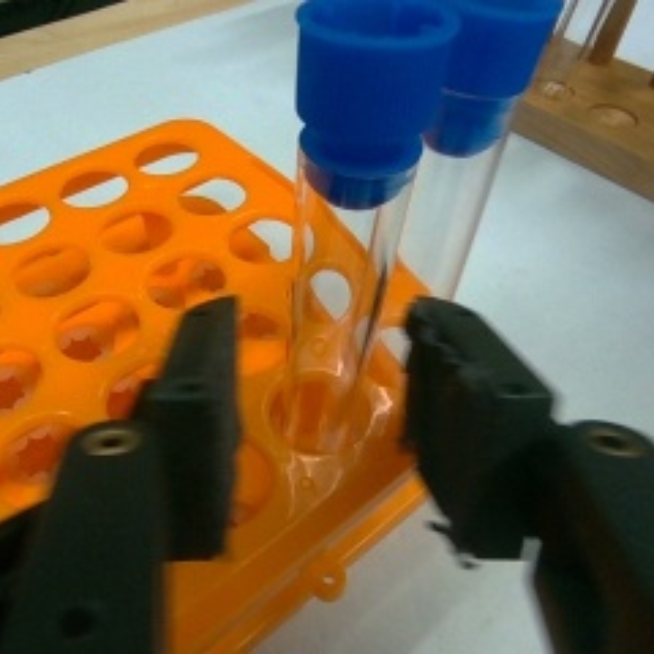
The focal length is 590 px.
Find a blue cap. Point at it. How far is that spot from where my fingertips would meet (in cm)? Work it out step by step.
Where the fingertips would meet: at (320, 367), depth ≈ 11.4 cm
Blue cap: at (371, 42), depth ≈ 5.5 cm
Forward = object depth − fingertip depth = 5.5 − 11.4 = -5.9 cm
Right of the fingertips ≈ 0.0 cm
Down from the fingertips ≈ -3.4 cm
Distance = √(forward² + right² + down²) = √((-5.9)² + 0.0² + (-3.4)²) = 6.8 cm
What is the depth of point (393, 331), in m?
0.097
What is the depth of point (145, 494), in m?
0.061
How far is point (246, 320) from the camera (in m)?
0.125
